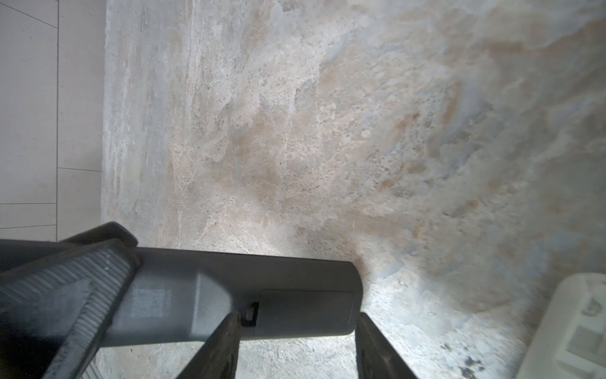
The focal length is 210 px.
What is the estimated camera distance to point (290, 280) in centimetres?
11.3

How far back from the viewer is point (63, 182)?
388 millimetres

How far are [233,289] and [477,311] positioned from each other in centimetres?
12.0

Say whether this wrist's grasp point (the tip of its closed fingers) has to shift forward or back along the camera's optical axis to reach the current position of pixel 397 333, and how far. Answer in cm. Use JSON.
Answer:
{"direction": "forward", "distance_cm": 3.0}

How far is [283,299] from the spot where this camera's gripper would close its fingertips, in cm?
1.6

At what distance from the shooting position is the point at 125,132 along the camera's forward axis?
31.8 centimetres

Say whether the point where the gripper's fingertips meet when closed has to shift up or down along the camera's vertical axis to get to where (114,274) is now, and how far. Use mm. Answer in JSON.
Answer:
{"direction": "up", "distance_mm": 24}

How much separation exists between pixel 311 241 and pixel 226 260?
6.5cm

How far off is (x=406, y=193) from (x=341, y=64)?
8.8 centimetres

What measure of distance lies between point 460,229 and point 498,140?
1.65 inches

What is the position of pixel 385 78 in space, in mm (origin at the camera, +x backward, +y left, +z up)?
(-124, -55, 69)

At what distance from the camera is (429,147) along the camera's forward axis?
11.4cm

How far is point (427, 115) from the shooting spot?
0.374ft

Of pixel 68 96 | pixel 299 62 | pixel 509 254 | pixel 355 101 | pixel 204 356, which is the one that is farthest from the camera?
pixel 68 96

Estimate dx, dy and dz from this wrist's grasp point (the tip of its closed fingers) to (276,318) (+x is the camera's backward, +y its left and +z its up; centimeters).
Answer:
(-1.5, 0.7, -0.4)

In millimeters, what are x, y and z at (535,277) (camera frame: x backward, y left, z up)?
(-94, -107, -30)

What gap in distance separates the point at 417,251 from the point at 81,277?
156 mm

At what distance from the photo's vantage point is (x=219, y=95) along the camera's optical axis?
203 millimetres

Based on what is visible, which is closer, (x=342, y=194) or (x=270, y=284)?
(x=270, y=284)

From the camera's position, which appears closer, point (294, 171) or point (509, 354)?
point (509, 354)

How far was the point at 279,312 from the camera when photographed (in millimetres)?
109

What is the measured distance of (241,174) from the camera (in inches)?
7.49

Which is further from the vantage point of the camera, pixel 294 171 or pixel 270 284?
pixel 294 171

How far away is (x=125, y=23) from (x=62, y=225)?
349mm

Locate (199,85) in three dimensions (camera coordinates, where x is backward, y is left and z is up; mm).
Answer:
(-219, 96, 114)

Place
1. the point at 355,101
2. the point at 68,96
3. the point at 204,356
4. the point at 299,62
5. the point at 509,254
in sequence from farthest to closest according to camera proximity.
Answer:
the point at 68,96, the point at 299,62, the point at 355,101, the point at 509,254, the point at 204,356

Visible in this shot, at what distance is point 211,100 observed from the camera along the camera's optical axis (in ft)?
0.686
